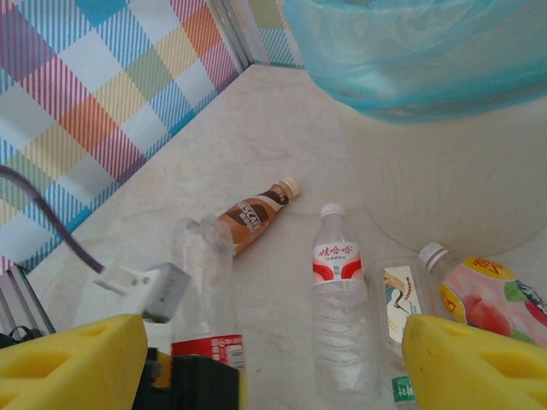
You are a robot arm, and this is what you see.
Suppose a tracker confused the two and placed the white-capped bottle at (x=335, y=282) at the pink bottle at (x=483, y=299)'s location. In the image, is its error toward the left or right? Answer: right
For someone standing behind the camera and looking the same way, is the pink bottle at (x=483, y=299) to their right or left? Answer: right
